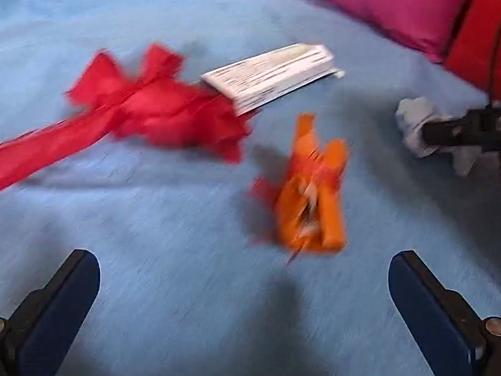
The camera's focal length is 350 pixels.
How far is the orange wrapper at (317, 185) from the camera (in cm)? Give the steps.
True size ~ 3.0 cm
Edge pixels: (281, 185), (340, 186)
Apparent size = sqrt((340 - 281)**2 + (186 - 185)**2) = 59 px
Distance from the camera = focal length * true size / apparent size = 350 * 3.0 / 59 = 17.8 cm
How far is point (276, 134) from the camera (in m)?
0.233
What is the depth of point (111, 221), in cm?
16.8
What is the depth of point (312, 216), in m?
0.164
